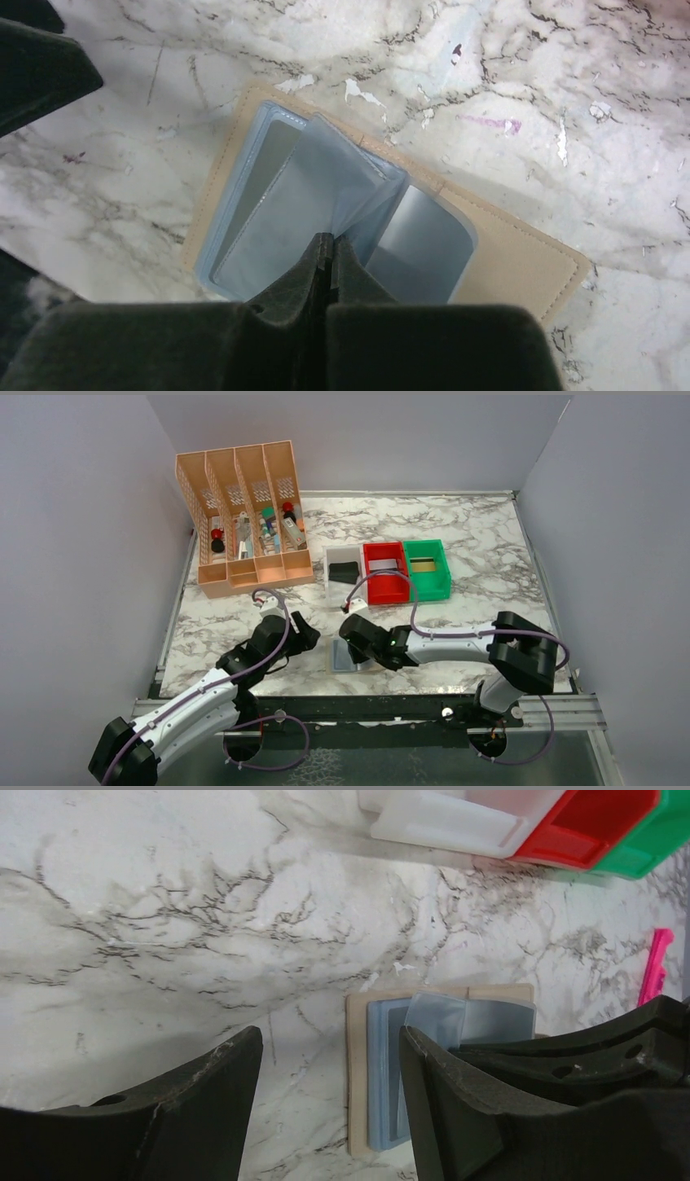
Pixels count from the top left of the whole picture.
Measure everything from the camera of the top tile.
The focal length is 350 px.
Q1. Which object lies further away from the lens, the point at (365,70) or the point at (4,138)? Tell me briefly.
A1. The point at (4,138), I'd say.

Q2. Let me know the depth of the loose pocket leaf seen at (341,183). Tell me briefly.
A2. Approximately 152 millimeters.

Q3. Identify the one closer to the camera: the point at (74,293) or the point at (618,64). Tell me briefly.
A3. It looks like the point at (618,64) is nearer.

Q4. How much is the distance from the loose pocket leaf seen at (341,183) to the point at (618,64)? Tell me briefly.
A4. Looks like 118 millimeters.

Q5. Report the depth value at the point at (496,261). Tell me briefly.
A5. 158 millimeters from the camera.

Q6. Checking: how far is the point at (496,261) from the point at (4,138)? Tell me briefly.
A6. ~264 millimeters

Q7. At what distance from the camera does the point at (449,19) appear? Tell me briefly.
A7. Maybe 143 millimeters.

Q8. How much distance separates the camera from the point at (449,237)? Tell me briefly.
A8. It's about 159 millimeters away.

